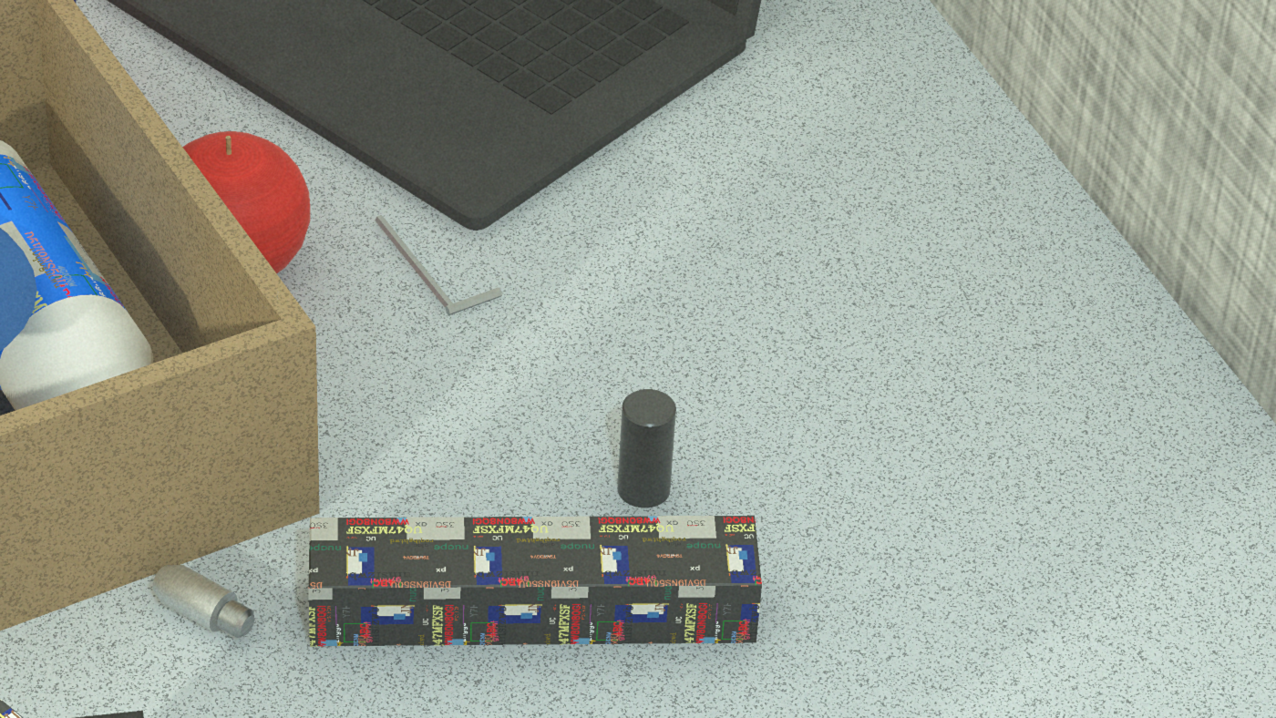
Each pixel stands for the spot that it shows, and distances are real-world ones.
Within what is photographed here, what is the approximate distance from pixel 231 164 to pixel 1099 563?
465 millimetres

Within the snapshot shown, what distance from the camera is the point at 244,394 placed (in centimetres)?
166.0

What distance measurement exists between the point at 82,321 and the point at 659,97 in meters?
0.384

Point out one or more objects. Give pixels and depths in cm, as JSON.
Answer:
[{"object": "plug", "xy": [202, 600], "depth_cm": 166.9}, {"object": "hex key", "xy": [428, 278], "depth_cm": 185.6}]

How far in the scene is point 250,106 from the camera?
6.417 feet

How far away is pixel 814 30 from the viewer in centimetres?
202.6

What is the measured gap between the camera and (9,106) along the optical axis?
1.870m

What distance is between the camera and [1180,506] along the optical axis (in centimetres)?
176.8

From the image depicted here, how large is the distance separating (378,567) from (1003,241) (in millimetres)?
421

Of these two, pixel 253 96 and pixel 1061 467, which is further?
pixel 253 96

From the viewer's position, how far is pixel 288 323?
1657 mm

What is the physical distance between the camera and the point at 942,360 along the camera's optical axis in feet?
6.021

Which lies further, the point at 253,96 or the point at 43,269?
the point at 253,96

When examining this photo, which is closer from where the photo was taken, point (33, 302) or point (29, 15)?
point (33, 302)

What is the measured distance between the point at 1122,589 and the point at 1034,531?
5.3 cm

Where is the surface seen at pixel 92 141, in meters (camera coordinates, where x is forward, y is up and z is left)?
(1.830, 0.108, 0.271)

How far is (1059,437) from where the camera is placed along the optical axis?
1.798 metres

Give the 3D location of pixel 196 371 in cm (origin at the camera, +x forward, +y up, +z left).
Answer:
(163.4, -0.5, 19.6)
